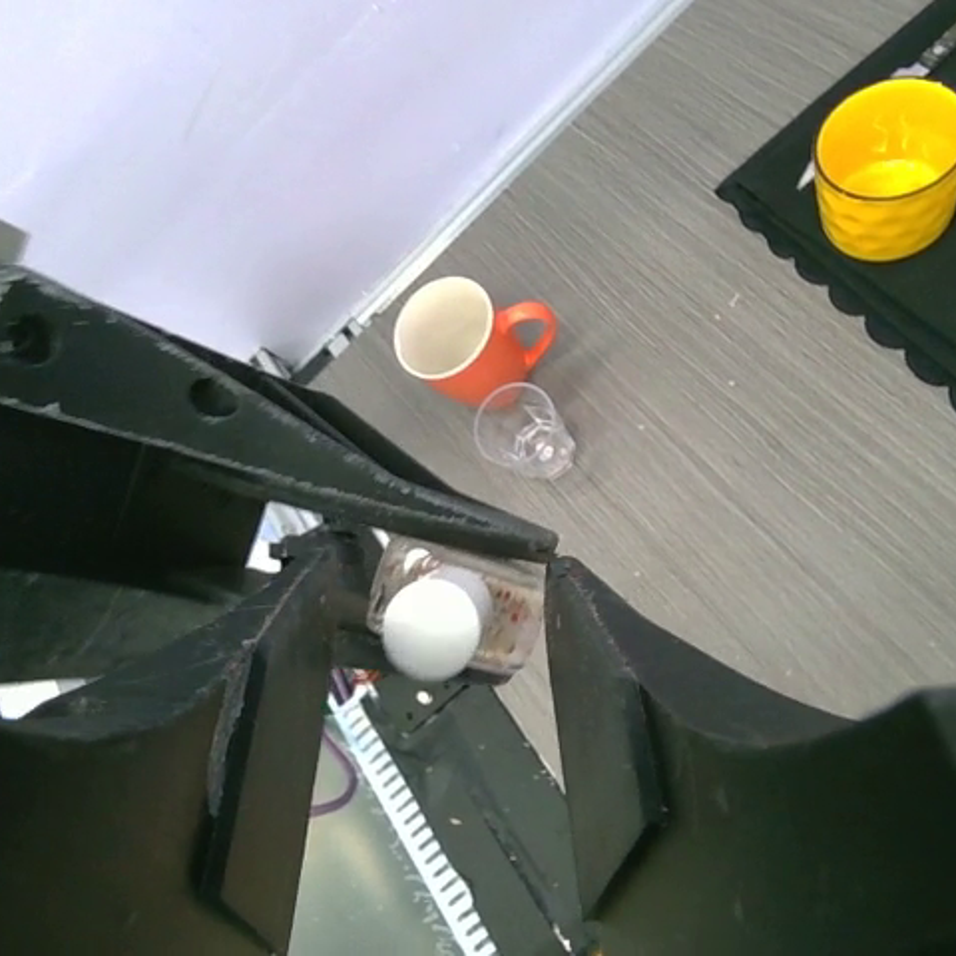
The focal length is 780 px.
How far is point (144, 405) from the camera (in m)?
0.14
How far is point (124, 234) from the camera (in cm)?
63.4
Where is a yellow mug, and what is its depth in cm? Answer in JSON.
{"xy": [897, 140], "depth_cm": 52.1}
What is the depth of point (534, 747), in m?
0.57
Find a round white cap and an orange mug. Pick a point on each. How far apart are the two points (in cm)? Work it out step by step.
Round white cap: pixel (433, 628), depth ≈ 13.8 cm
Orange mug: pixel (455, 343), depth ≈ 61.5 cm
Gap in the image plane ≈ 13.2 cm
Depth gap = 61.5 - 13.8 = 47.7 cm
Straight-line distance = sqrt(gap in the image plane^2 + depth gap^2) = sqrt(13.2^2 + 47.7^2) = 49.5 cm
